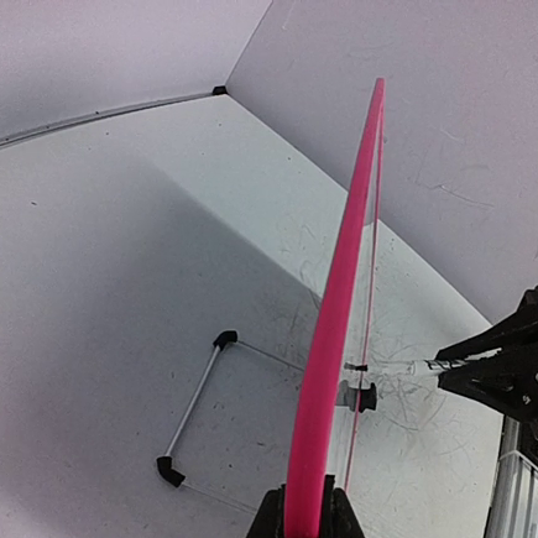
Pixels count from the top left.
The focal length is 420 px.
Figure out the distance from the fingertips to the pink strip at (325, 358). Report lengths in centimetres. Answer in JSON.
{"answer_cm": 4.4}
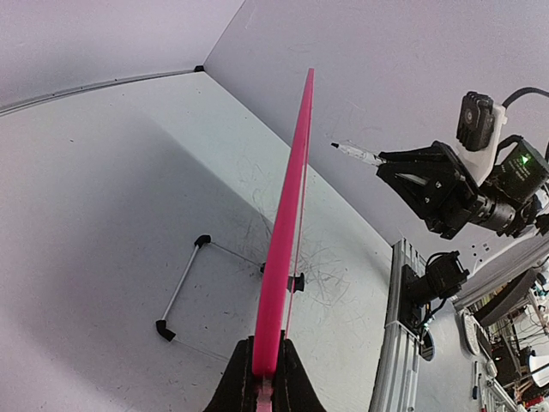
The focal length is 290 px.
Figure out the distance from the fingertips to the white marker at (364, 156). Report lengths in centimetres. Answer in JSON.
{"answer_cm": 21.8}
